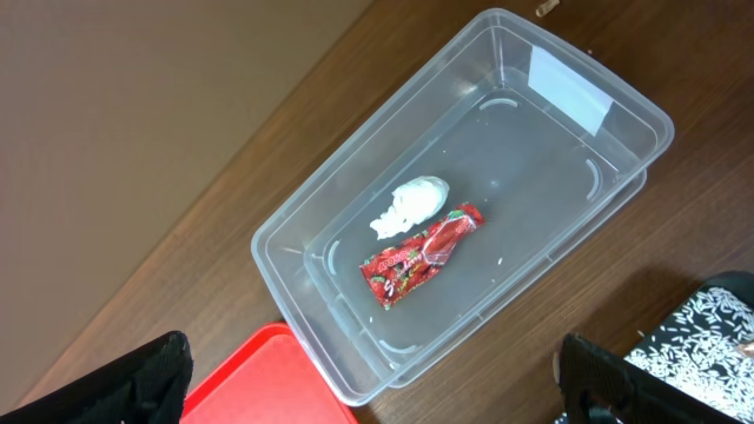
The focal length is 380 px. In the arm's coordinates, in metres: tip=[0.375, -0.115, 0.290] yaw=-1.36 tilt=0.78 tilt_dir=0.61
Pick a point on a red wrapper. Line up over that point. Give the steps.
Red wrapper: pixel (407, 264)
Spot straight below the gripper: (487, 327)
Offset right in the image ~ -0.074 m
Offset up in the image ~ 0.062 m
Image right, in the arm's axes = (cos(yaw), sin(yaw)) = (cos(-1.36), sin(-1.36)) = (0.209, -0.978)
Image up, in the arm's axes = (-sin(yaw), cos(yaw)) = (0.978, 0.209)
Move = offset right * image right + offset up * image up = -0.074 * (0.209, -0.978) + 0.062 * (0.978, 0.209) = (0.045, 0.085) m
Target = tip + move = (0.375, -0.115) + (0.045, 0.085) = (0.420, -0.030) m
Length of the move = sqrt(0.045**2 + 0.085**2) = 0.096 m
Lined up to begin with (within 0.02 m)? 0.096 >= 0.02, so no
